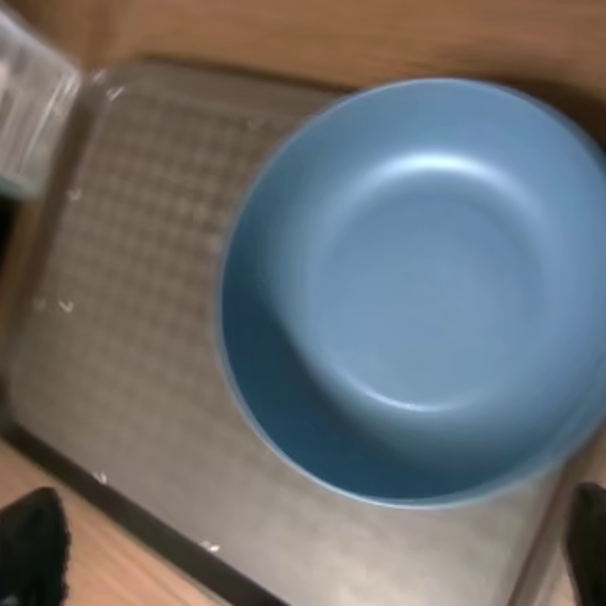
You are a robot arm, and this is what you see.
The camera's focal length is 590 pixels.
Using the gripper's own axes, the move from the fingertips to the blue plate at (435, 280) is 6.9 centimeters right, 3.9 centimeters down and 22.4 centimeters forward.
